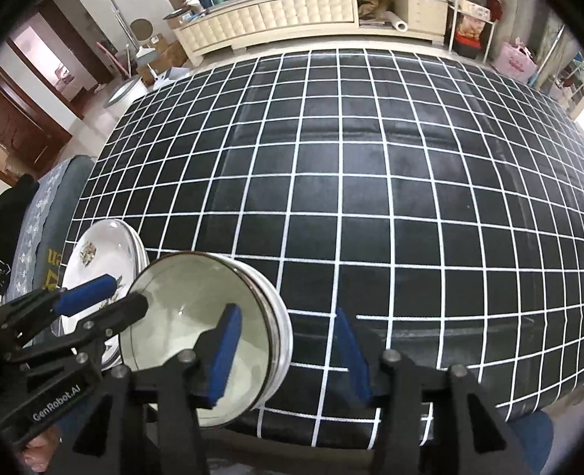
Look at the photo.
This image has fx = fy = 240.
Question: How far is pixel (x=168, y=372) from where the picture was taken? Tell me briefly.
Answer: 63 millimetres, roughly.

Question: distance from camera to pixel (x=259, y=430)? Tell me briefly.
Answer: That's 162 millimetres.

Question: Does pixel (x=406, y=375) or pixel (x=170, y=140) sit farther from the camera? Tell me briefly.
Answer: Pixel (x=170, y=140) is further away.

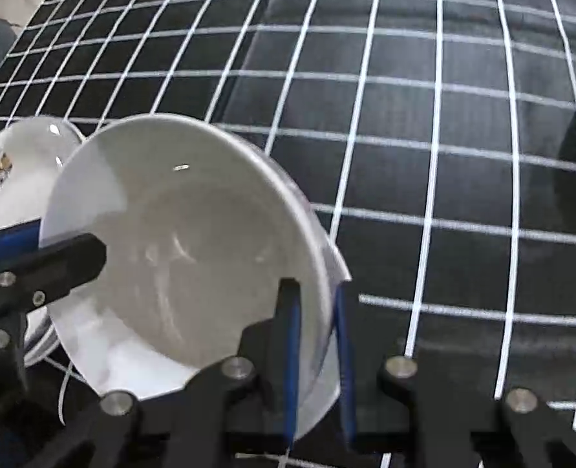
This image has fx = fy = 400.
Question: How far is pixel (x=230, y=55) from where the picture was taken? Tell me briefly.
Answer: 273 millimetres, roughly.

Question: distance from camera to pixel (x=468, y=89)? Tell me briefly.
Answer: That's 220 millimetres.

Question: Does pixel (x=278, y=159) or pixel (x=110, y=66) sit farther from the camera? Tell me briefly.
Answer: Pixel (x=110, y=66) is further away.

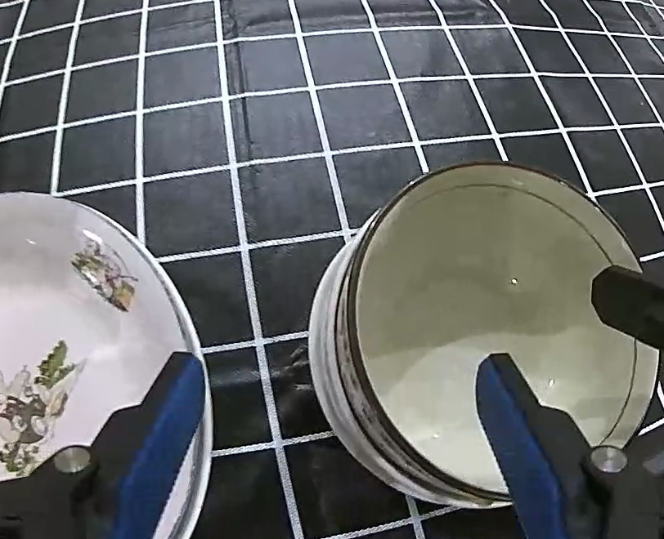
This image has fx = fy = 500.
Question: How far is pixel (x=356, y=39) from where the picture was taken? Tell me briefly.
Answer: 292 millimetres, roughly.

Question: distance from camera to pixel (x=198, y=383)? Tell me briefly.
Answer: That's 109 millimetres.

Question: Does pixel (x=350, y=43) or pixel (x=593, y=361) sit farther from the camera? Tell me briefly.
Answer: Pixel (x=350, y=43) is further away.

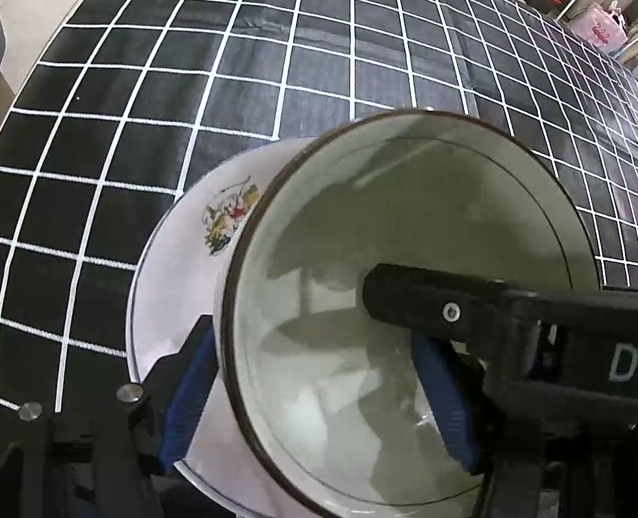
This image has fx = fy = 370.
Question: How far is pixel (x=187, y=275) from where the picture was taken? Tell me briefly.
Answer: 148 millimetres, roughly.

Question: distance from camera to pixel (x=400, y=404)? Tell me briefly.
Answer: That's 116 millimetres.

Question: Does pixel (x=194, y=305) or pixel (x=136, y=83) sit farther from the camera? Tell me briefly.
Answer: Pixel (x=136, y=83) is further away.

